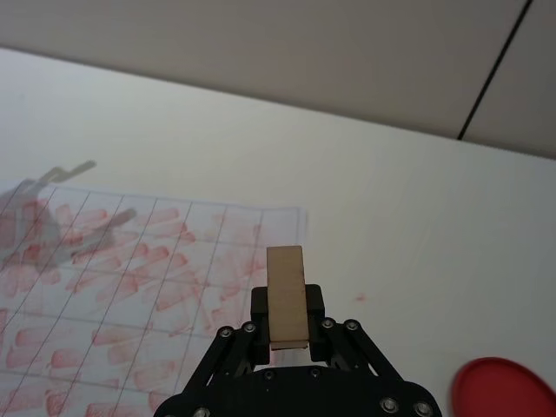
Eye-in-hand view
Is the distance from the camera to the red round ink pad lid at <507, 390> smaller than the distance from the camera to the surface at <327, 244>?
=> yes
